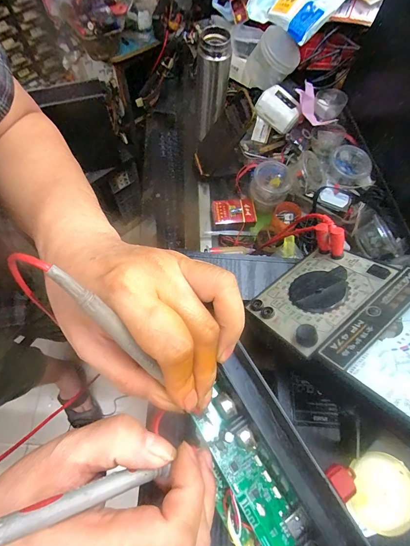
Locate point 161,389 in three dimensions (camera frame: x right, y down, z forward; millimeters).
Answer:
(-26, 69, 172)

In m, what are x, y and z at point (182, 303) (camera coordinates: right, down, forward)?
(-0.013, 0.018, 0.167)

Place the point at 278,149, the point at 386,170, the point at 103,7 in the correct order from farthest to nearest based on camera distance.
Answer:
the point at 103,7, the point at 278,149, the point at 386,170

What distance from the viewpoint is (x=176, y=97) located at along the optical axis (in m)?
0.895

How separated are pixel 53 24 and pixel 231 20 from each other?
0.594m

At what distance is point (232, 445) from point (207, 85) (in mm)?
655

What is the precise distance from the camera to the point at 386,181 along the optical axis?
56.6cm

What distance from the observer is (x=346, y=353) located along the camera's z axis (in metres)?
0.191

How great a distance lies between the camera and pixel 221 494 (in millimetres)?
200

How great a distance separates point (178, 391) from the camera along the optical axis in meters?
0.161

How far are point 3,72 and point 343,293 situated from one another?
14.50 inches

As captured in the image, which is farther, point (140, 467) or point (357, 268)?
point (357, 268)

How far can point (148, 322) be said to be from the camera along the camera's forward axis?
15.1cm

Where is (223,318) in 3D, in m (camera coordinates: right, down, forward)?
(0.011, 0.027, 0.172)

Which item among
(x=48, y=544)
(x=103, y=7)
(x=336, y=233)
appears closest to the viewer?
(x=48, y=544)

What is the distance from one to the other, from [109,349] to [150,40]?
1.034 metres

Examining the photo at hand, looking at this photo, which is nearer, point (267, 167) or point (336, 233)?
point (336, 233)

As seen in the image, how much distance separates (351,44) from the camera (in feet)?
1.922

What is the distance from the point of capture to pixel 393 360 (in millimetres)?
188

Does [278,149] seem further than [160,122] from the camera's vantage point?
No

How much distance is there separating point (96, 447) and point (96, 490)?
0.019 meters

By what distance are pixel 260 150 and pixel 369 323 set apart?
0.532 metres

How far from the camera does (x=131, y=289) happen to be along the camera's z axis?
0.156 metres
